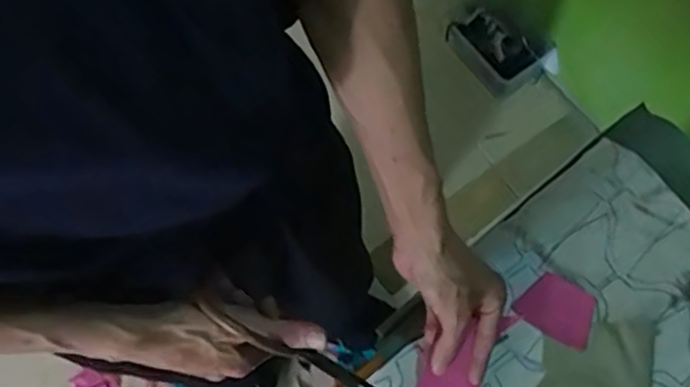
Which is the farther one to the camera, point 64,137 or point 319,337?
point 319,337

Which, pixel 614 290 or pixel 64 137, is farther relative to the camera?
pixel 614 290

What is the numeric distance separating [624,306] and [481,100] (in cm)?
94.1

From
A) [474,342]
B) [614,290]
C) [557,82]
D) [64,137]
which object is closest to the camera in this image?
[64,137]

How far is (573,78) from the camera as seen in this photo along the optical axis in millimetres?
1478

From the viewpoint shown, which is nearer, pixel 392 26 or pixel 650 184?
pixel 392 26

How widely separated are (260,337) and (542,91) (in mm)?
1182

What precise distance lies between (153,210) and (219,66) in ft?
0.38

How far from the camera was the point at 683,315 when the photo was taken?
25.37 inches

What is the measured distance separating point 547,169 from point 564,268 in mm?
862

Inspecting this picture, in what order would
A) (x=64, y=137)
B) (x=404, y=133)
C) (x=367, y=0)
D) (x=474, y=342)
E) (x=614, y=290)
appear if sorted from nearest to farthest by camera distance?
(x=64, y=137) → (x=367, y=0) → (x=404, y=133) → (x=474, y=342) → (x=614, y=290)

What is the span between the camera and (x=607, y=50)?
1.37 metres

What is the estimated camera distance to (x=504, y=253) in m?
0.68

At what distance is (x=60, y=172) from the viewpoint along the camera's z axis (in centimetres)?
34.4

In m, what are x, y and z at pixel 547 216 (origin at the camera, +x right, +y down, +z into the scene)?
(0.209, 0.023, 0.696)

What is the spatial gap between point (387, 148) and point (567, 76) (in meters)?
1.11

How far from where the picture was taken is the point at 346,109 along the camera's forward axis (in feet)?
1.66

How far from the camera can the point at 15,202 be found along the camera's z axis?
35.2 centimetres

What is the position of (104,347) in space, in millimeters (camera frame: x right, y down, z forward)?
(-164, 106, 490)

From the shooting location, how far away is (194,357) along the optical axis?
52.7 cm

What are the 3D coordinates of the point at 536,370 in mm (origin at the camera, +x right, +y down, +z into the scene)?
(184, 170, 640)

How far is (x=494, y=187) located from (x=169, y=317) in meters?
1.07

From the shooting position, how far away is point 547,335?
646 millimetres
